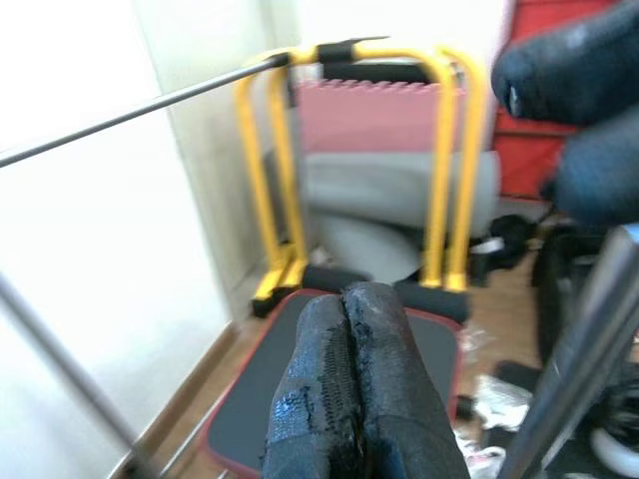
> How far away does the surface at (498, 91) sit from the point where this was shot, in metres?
0.125 metres.
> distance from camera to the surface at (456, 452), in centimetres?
6.1 centimetres.
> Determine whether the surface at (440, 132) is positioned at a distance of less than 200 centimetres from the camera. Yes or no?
Yes.
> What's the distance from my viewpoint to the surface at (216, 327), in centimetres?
115.2 centimetres.
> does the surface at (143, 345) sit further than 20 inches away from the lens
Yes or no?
Yes.
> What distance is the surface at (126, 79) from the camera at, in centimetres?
77.5 centimetres.
